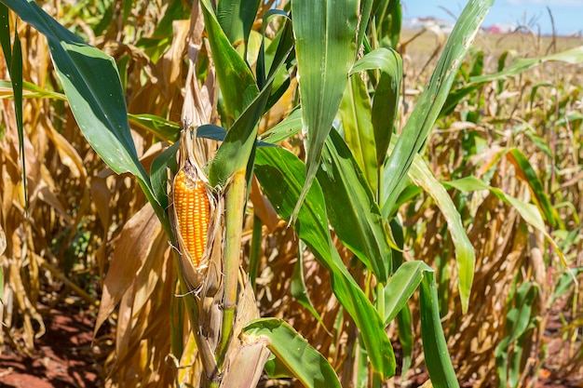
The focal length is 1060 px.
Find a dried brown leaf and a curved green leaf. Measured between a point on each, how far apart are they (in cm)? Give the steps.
Dried brown leaf: at (127, 260), depth: about 183.6 cm
Curved green leaf: at (320, 244), depth: about 157.2 cm
Gap across the image: about 33.1 cm
Depth gap = 183.6 - 157.2 = 26.4 cm
Distance = sqrt(gap across the image^2 + depth gap^2) = sqrt(33.1^2 + 26.4^2) = 42.3 cm
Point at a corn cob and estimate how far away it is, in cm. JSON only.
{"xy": [192, 214], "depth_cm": 136.7}
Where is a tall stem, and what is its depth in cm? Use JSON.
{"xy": [232, 257], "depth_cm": 139.7}
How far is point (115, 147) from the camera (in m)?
1.432
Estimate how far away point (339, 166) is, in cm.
153.7
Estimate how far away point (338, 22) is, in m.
1.292
